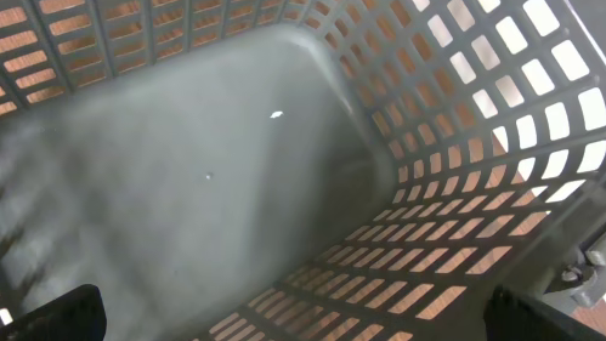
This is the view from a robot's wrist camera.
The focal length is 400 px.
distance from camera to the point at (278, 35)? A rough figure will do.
40 centimetres
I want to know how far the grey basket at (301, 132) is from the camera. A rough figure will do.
39 centimetres
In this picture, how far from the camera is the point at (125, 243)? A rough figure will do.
32 centimetres
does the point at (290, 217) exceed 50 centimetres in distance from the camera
No
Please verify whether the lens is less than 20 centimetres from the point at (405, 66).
No
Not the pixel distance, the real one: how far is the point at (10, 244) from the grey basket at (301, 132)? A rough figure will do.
26 centimetres
